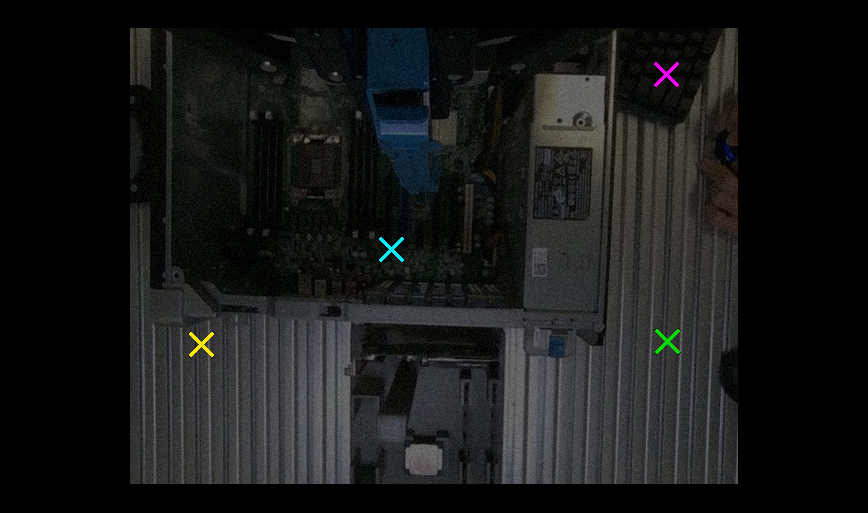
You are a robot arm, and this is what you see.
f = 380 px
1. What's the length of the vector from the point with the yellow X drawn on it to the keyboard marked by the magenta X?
69.7 cm
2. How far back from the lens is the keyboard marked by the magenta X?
44.8 cm
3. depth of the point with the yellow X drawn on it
51.2 cm
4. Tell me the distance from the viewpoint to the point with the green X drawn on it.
49.3 cm
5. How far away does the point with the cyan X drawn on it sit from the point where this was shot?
48.0 cm
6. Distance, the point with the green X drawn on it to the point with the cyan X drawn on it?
38.4 cm
